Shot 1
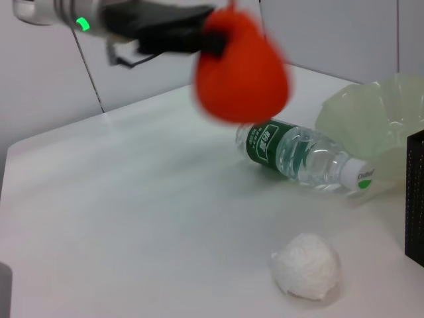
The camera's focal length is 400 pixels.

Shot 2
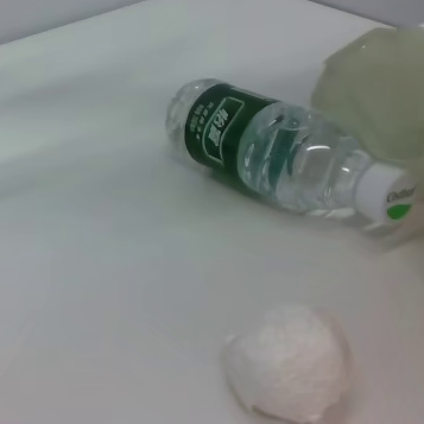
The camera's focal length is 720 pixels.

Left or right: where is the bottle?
Right
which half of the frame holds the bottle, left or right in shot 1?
Right
